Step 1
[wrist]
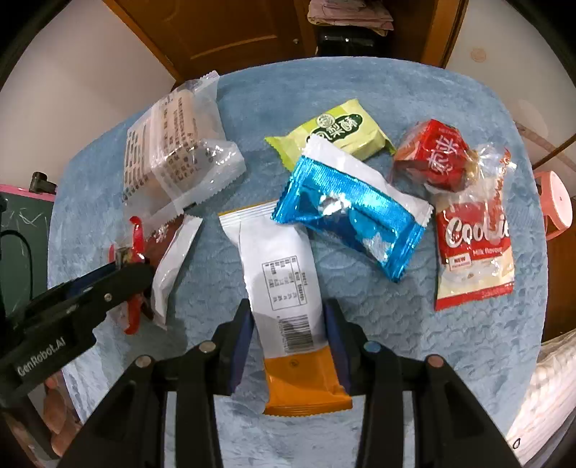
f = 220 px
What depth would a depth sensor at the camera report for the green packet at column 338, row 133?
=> Approximately 11.2 cm.
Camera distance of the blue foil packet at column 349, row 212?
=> Somewhere near 10.3 cm.
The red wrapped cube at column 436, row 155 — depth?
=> About 8.3 cm from the camera.
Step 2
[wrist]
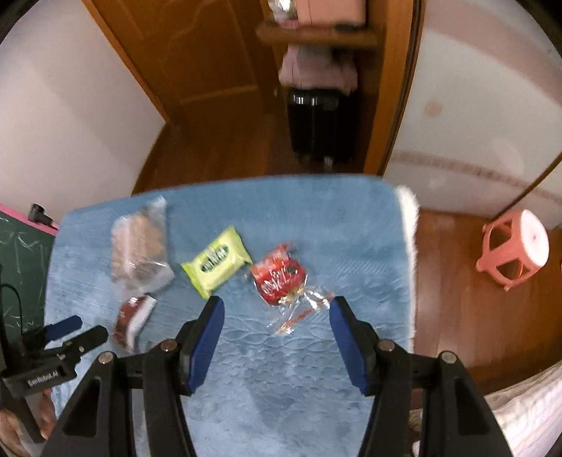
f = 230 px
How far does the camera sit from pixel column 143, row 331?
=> It's roughly 22.3 cm from the lens.
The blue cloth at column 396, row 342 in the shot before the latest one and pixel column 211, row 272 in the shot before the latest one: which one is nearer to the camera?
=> The nearer one is the blue cloth at column 396, row 342 in the shot before the latest one.
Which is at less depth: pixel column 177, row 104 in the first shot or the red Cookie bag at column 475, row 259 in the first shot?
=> I'd say the red Cookie bag at column 475, row 259 in the first shot.
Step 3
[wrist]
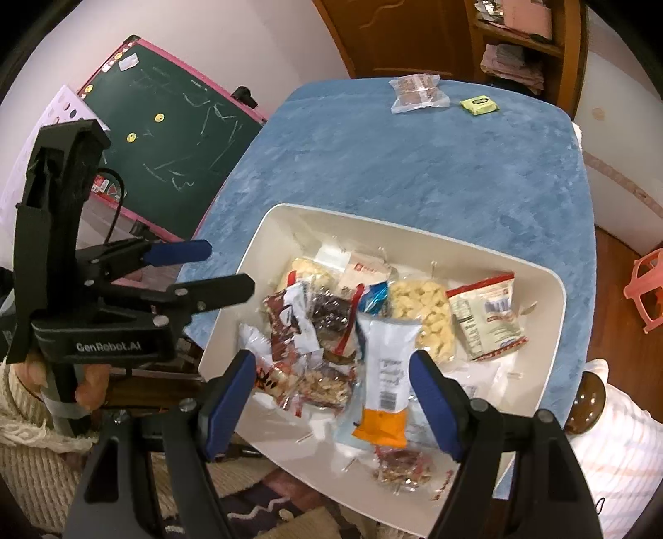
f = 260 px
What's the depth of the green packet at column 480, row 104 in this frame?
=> About 29.4 cm from the camera.
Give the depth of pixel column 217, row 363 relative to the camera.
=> Close to 26.6 cm.
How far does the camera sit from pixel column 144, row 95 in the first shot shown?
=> 80.5 cm.
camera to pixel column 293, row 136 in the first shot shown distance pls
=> It's about 11.8 cm away.
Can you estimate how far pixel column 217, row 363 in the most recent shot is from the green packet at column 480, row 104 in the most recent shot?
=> Straight line: 55.8 cm.
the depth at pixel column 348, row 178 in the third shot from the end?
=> Roughly 10.2 cm from the viewpoint.
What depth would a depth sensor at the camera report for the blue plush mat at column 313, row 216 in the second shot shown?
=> Depth: 24.2 cm.
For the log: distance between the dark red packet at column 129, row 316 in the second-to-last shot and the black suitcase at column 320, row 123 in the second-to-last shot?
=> They're about 85.2 cm apart.
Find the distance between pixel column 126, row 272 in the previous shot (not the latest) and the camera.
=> About 21.9 cm from the camera.
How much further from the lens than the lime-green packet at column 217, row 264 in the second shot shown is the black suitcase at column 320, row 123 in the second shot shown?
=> Around 58.3 cm, I think.
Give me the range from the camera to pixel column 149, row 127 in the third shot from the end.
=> Roughly 11.6 cm from the viewpoint.
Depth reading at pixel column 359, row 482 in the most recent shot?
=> Estimated at 19.0 cm.
